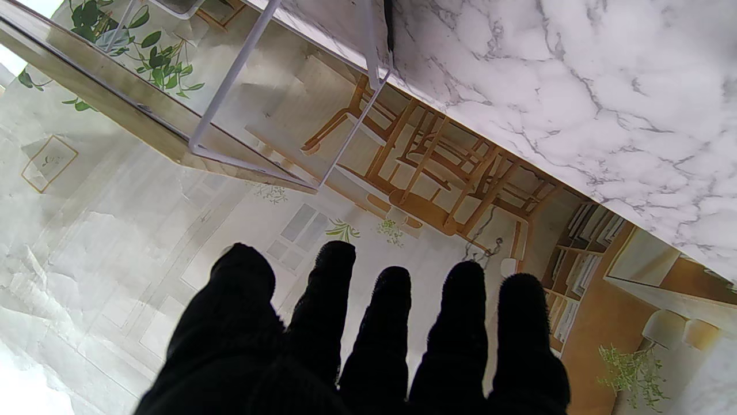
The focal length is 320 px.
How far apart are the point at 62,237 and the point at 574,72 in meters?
0.994

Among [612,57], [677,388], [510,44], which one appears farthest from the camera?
[677,388]

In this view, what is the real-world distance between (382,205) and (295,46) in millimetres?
449

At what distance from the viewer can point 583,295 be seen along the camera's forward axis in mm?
708

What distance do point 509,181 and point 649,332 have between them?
448 millimetres

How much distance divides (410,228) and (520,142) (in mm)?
384

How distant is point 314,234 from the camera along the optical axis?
28.02 inches

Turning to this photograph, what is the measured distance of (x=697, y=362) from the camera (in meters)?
0.656

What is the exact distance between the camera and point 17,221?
0.744 m

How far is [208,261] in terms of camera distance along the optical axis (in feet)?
2.246

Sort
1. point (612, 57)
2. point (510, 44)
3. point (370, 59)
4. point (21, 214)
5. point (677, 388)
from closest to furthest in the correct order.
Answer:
1. point (612, 57)
2. point (510, 44)
3. point (370, 59)
4. point (677, 388)
5. point (21, 214)

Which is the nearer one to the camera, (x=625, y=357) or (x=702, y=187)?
(x=702, y=187)

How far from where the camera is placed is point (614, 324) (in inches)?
27.40

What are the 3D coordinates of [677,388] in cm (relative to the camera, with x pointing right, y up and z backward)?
(68.2, -36.1, -66.2)

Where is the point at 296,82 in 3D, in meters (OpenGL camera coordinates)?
(-0.161, 0.343, -0.780)

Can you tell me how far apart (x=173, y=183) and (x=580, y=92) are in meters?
0.779

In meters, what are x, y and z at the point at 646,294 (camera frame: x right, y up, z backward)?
(0.642, -0.166, -0.699)

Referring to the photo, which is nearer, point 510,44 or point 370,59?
point 510,44

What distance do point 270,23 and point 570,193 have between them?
84.6 cm

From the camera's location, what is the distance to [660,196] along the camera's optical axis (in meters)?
0.295

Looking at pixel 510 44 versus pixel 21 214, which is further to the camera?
pixel 21 214

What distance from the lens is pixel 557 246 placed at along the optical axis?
2.412ft

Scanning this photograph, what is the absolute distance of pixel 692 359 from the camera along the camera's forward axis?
0.659 metres
